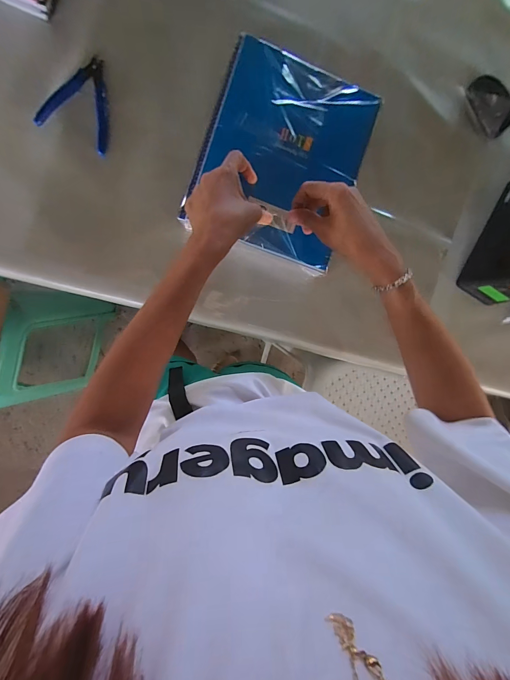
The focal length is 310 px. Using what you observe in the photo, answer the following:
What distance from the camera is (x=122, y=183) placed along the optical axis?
0.43 m

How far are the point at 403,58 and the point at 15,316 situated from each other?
2.774ft

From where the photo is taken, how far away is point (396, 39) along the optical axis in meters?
0.47

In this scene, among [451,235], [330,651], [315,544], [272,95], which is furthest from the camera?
[451,235]

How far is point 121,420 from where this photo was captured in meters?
0.30

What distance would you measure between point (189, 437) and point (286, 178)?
1.130 ft

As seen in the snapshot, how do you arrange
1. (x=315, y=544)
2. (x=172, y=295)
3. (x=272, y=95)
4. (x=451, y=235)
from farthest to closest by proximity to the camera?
1. (x=451, y=235)
2. (x=272, y=95)
3. (x=172, y=295)
4. (x=315, y=544)

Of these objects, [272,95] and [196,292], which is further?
[272,95]

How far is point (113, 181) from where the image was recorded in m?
0.43

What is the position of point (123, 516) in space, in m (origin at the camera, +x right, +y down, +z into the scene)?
(-0.087, 0.117, 0.207)

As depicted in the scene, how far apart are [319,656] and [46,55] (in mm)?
650

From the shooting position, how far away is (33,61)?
407mm

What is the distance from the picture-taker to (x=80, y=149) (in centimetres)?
41.9

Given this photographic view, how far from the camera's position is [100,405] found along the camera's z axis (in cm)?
29.3

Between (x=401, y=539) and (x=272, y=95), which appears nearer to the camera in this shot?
(x=401, y=539)

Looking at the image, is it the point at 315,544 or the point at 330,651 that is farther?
the point at 315,544

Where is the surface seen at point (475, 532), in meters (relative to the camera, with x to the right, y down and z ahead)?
(0.141, 0.123, 0.200)

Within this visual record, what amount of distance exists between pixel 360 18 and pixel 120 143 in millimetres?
400

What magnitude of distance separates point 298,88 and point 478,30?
0.32 metres

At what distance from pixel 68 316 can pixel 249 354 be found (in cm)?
67.7

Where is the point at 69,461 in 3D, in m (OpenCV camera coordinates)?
(-0.151, 0.099, 0.255)

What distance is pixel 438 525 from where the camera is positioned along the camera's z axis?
0.679ft

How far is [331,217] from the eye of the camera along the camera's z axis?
360mm
